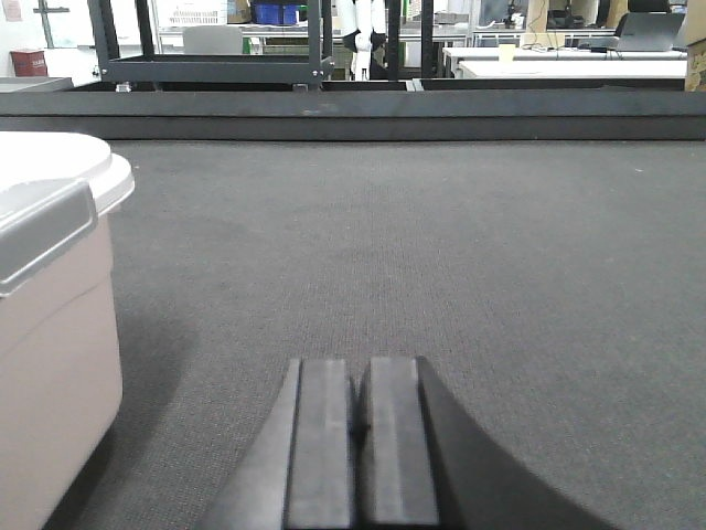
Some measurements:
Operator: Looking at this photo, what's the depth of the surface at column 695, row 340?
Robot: About 38.9 cm
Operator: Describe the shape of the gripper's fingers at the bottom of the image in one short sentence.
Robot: They are long, straight and narrow with flat faces.
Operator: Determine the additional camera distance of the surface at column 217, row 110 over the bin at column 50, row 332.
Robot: About 69.1 cm
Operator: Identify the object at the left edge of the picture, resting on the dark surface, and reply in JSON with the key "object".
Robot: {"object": "white bin with a lid"}
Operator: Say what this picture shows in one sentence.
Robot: A robot gripper points out over a mostly empty dark grey surface with a pale lidded container on the left and a cluttered workspace in the background.
